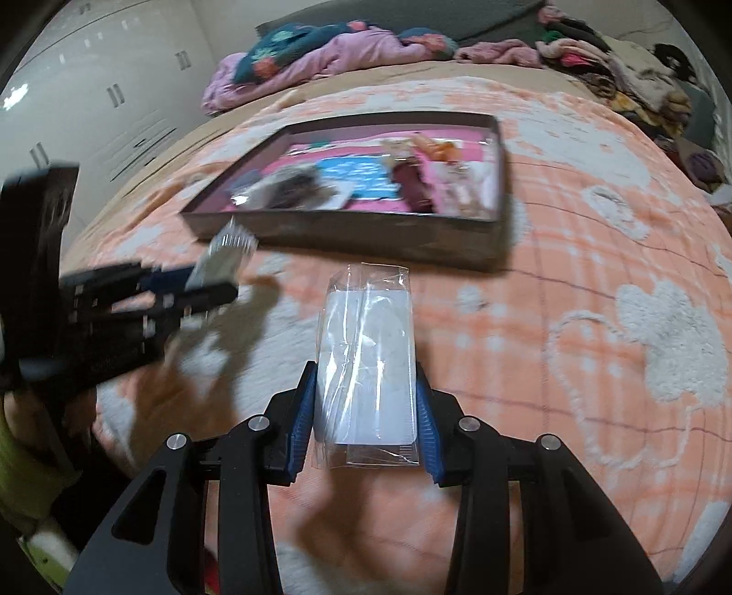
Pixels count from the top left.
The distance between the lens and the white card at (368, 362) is 10.7 cm.
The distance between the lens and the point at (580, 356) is 11.5 cm.
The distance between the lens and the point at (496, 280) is 15.7 cm.
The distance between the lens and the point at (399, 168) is 19.8 cm.
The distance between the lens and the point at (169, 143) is 172.5 cm.
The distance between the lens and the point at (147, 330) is 10.3 cm.
